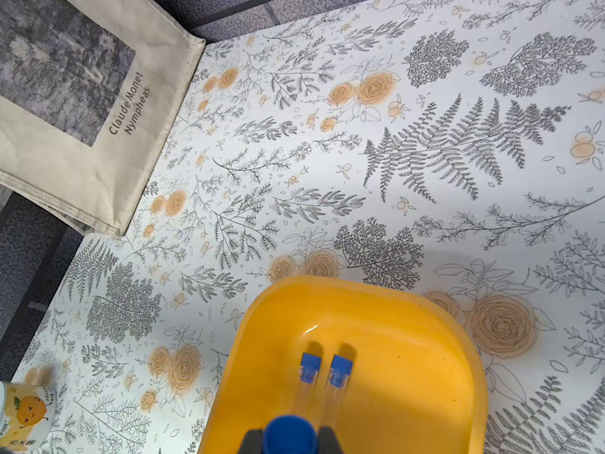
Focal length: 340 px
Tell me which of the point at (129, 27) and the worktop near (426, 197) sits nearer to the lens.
The worktop near (426, 197) is closer to the camera.

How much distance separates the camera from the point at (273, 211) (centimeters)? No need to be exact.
That's 38 cm.

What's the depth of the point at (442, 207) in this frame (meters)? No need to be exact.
Depth: 0.29 m.

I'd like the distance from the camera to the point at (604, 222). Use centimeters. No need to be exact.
Looks like 23 cm.

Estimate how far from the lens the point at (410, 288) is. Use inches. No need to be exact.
It's 11 in away.

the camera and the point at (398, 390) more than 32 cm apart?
no

